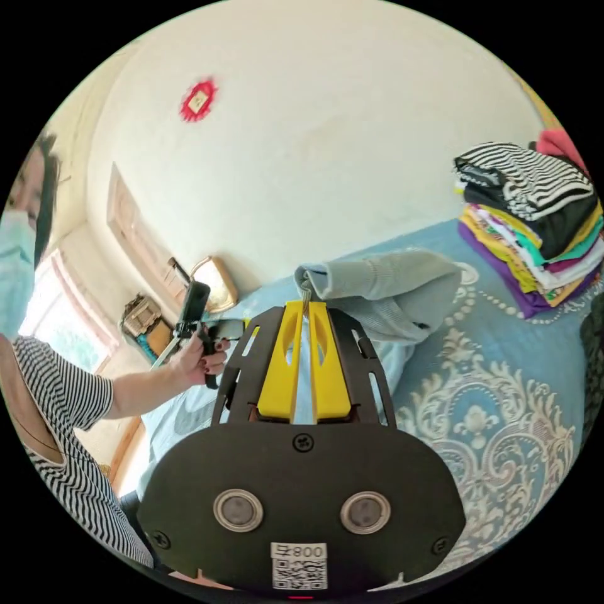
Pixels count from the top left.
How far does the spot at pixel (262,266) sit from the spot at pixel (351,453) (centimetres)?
104.9 cm.

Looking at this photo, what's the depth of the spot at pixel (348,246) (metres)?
0.775 m.

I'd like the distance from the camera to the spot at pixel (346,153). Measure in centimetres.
51.9 cm.

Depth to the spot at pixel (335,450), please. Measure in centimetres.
4.2 cm.

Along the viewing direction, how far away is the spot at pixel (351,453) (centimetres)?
4.1 cm.

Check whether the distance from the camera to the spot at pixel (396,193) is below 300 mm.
No.

